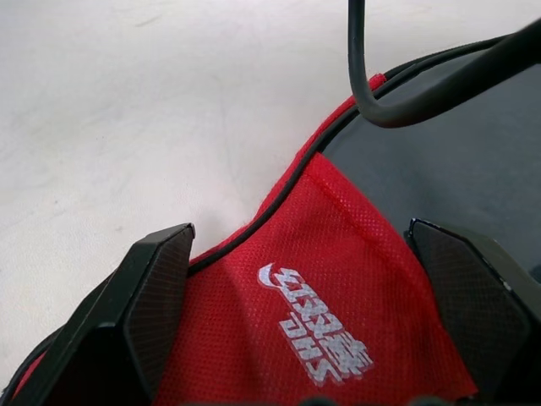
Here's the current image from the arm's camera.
- Less than 19 centimetres between the lens and the spot at 141,134? Answer yes or no.
- yes
- If I'm looking through this camera, how far away is the red logo panel at 322,279? Roughly is fine. Don't use digits.
- nine centimetres
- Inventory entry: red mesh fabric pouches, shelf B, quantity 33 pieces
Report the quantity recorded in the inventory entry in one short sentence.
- The recorded quantity is 33 pieces.
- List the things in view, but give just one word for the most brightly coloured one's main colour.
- Red
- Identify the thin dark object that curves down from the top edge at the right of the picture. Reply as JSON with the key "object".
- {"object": "black cable or strap"}
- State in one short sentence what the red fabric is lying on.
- The red fabric is lying on a whitish surface.
- Give me the depth of the spot at 403,359. Roughly is fine. Don't use digits.
- eight centimetres
